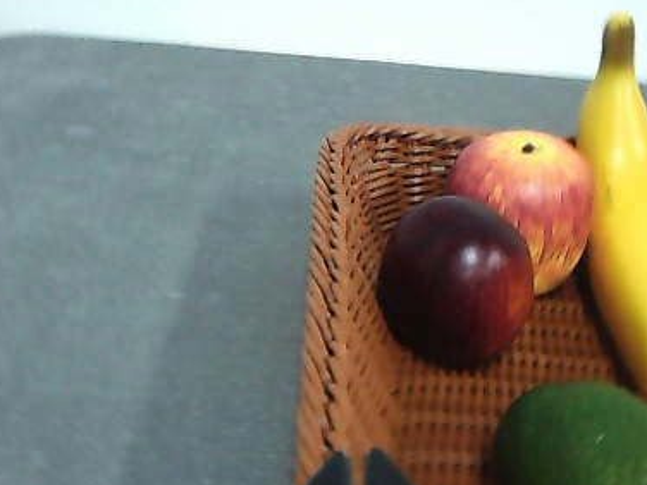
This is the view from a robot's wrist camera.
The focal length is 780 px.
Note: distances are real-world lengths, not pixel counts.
Kindly provide the distance between the spot at pixel (50, 64) and the spot at pixel (74, 224). No need to be exact. Say it as you would aloud.
Twenty-seven centimetres

What's the camera's distance to the spot at pixel (332, 346)? No need to be exact. Say it as you would aloud.
Twenty-four centimetres

Distance of the spot at pixel (154, 112) from the lens? No need to be exact. Say it as you would aloud.
Fifty-six centimetres

Check the photo: how much farther is the spot at pixel (55, 152) than the spot at pixel (470, 341)? No need to be exact. Say it as you would aloud.
Nineteen centimetres

Is it the spot at pixel (50, 64) or the spot at pixel (592, 147) that's farther from the camera?
The spot at pixel (50, 64)

If you stretched a string from the spot at pixel (154, 112) straight to the spot at pixel (332, 346), how long would it be? No need to be exact. Say it as you would aloud.
Thirty-seven centimetres

From the camera, how far is the spot at pixel (74, 224)? No need to be exact. Say it as you would aloud.
Forty-one centimetres

